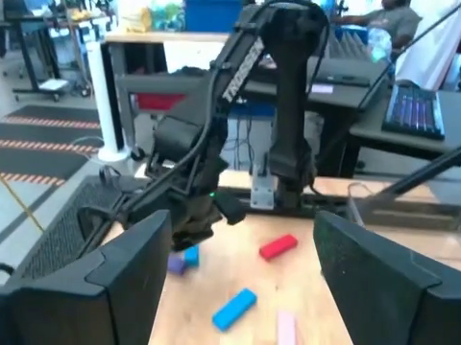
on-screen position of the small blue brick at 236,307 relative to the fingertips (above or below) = below
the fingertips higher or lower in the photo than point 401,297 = higher
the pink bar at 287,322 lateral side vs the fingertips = right
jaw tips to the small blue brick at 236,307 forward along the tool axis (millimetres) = 273
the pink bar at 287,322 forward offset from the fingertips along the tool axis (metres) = 0.250
